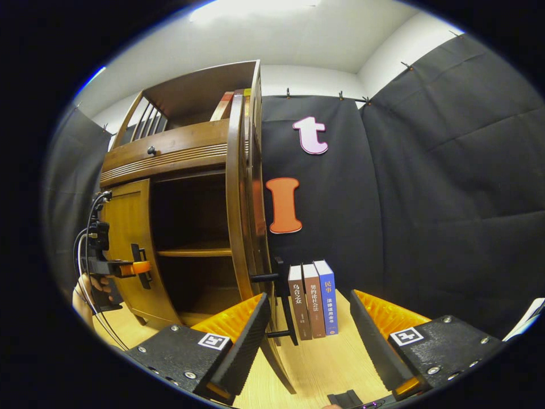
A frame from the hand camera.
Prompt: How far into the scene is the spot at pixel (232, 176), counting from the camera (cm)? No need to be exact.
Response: 15 cm

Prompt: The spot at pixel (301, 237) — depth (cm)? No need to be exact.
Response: 98 cm

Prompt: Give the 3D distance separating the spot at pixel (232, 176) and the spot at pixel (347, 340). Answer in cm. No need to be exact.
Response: 64 cm

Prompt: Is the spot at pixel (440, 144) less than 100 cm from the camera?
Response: Yes

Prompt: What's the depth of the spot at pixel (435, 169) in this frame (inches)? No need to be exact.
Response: 22 in

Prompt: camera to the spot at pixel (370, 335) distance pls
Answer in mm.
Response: 68 mm

